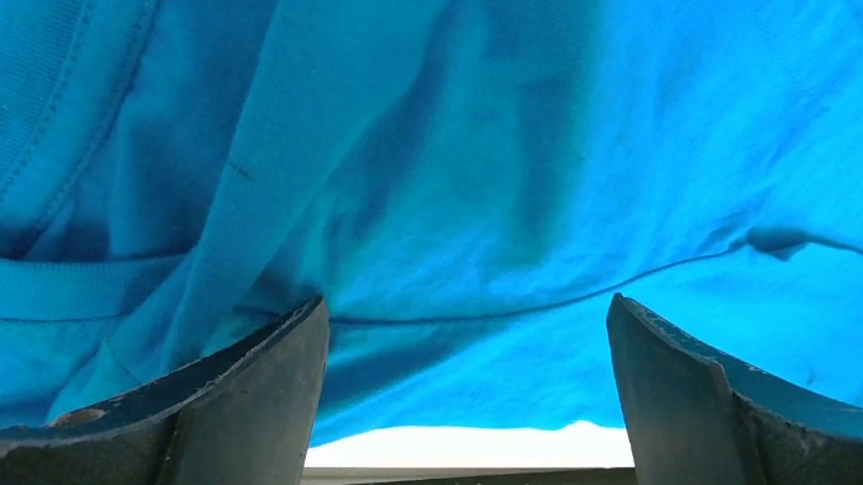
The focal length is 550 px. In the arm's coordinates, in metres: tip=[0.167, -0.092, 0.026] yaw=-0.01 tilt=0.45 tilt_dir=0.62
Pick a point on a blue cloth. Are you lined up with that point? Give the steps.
Blue cloth: pixel (461, 132)
Spot straight below the gripper: (449, 274)
Gap right in the picture ≈ 0.006 m
Gap up in the picture ≈ 0.042 m
Picture right, in the arm's axes = (cos(yaw), sin(yaw)) = (cos(-0.01), sin(-0.01)) = (1.000, -0.010)
Picture up, in the arm's axes = (-sin(yaw), cos(yaw)) = (0.010, 1.000)
Move = gap right · picture right + gap up · picture up = 0.006 · (1.000, -0.010) + 0.042 · (0.010, 1.000) = (0.006, 0.042) m
Target = tip + move = (0.167, -0.092) + (0.006, 0.042) = (0.173, -0.050) m
Length of the move = √(0.006² + 0.042²) = 0.042 m
Lined up (within 0.02 m)? 0.042 ≥ 0.02, so no
